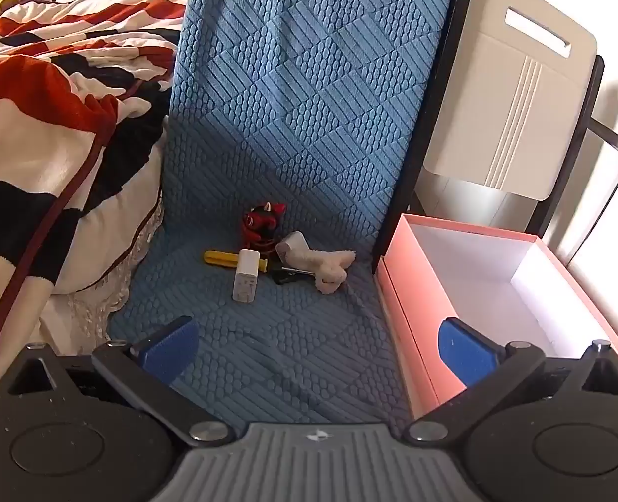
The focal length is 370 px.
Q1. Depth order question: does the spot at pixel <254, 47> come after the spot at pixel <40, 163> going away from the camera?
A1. yes

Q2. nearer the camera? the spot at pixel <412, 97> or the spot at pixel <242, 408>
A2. The spot at pixel <242, 408> is the nearer one.

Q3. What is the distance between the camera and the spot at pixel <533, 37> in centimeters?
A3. 45.2 cm from the camera.

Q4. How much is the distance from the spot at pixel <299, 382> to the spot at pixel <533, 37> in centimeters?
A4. approx 62.6 cm

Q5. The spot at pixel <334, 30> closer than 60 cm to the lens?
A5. yes

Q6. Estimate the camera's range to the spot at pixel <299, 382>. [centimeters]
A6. Somewhere near 41.0 cm.

